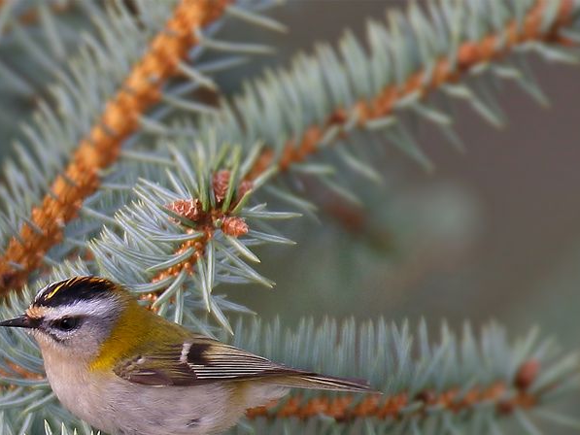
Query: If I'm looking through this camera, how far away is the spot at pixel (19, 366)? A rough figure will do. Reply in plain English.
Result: 36 cm or so.
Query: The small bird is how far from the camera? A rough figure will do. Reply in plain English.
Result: 38 cm from the camera.
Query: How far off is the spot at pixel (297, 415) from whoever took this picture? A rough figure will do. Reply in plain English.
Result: Maybe 37 cm.
